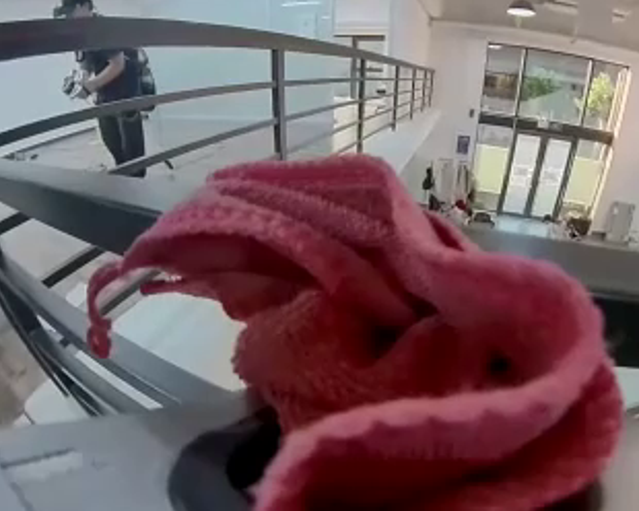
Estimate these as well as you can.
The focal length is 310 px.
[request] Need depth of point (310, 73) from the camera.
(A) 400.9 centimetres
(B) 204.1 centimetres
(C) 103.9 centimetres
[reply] A
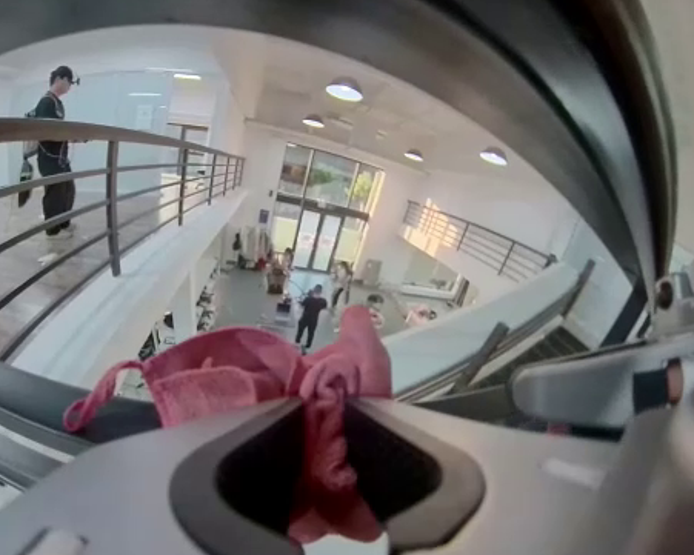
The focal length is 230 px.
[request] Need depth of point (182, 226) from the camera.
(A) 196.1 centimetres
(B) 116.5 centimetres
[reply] A
